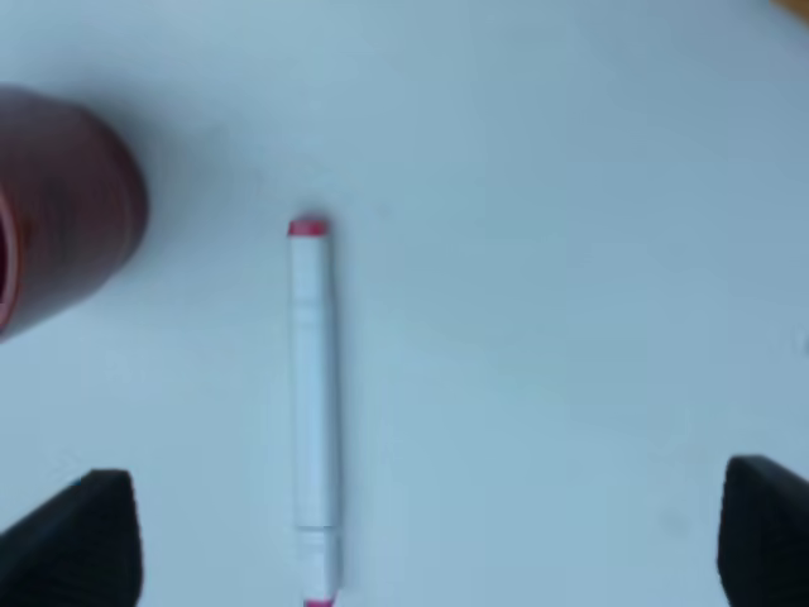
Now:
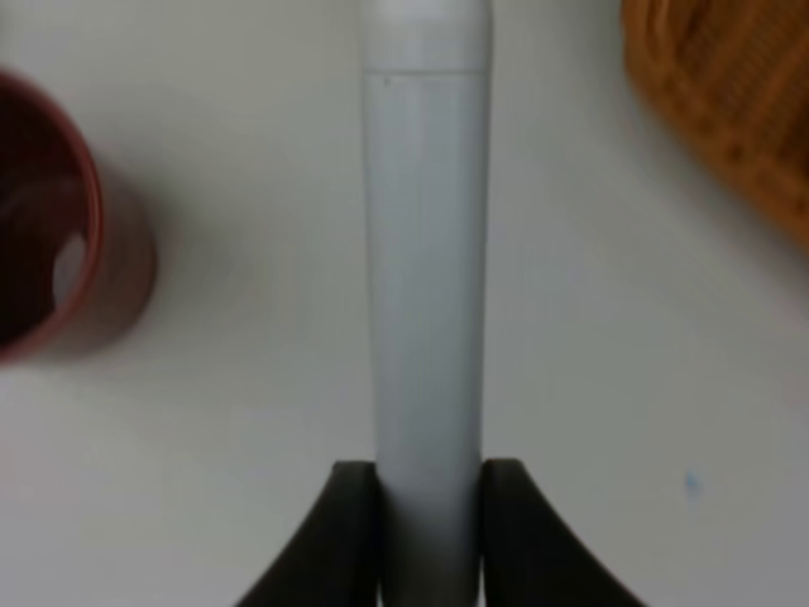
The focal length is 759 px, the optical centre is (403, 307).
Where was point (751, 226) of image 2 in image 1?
out of view
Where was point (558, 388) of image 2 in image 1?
[610, 333]
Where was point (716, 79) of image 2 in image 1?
out of view
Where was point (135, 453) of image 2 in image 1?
[178, 434]
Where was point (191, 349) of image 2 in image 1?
[209, 331]
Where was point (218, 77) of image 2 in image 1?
[172, 29]
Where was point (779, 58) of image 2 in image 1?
out of view
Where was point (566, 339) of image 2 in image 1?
[618, 278]
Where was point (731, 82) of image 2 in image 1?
out of view
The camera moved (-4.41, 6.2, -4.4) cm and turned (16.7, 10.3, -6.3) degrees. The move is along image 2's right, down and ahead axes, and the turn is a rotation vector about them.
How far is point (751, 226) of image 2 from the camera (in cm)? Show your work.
Match in image 1: out of view, so can't triangulate
Estimated depth: about 32.3 cm
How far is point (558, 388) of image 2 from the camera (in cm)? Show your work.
Match in image 1: (610, 333)
Lens distortion: small
Corrected for the turn = (610, 333) rotated by (-16.7, -10.3, 6.3) degrees = (459, 575)
Disparity in y = 575 - 388 = 187 px
Pixels from centre = 575 - 307 = 268 px
Depth = (focal length * move down - pixels from centre * move ahead) / disparity = (759 * 6.2 - 268 * (-4.4)) / 187 = (4705.8 - (-1179.2)) / 187 = 5885 / 187 = 31.5 cm
